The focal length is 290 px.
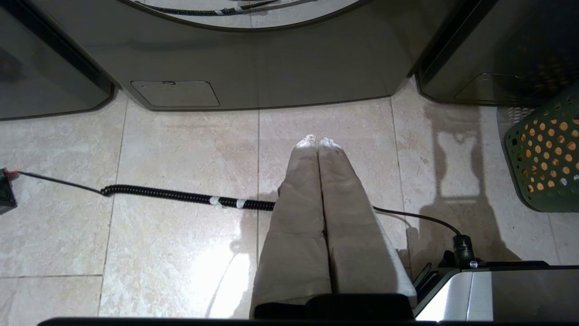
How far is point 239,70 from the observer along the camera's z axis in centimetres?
55.3

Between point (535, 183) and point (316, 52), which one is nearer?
point (316, 52)

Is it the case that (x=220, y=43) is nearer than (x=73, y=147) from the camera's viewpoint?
Yes

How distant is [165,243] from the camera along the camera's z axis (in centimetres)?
64.7

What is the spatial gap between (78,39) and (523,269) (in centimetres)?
74.1

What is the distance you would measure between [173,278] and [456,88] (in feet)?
2.456

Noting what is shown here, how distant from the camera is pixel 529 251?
25.18 inches

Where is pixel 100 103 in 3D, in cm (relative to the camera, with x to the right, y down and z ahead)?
(-45.4, -15.1, 70.2)

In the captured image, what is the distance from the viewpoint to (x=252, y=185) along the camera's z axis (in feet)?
2.234

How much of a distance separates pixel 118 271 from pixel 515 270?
0.725 m

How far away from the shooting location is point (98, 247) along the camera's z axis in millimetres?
646

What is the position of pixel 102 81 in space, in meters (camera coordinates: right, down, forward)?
(-0.433, -0.196, 0.677)

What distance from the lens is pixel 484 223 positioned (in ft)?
2.151

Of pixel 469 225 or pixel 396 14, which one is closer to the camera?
pixel 396 14

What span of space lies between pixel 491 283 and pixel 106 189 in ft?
2.452

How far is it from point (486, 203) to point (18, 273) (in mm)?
1047

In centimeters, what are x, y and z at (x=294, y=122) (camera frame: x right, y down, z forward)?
(1.1, -10.5, 72.1)

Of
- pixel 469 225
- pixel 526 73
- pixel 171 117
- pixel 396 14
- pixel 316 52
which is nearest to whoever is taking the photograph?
pixel 396 14

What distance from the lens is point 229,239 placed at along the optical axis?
0.649 m

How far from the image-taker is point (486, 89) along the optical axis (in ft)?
2.127

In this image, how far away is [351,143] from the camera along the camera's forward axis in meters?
0.707

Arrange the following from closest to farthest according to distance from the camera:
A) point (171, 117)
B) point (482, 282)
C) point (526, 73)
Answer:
1. point (482, 282)
2. point (526, 73)
3. point (171, 117)

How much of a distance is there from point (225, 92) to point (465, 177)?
1.897ft
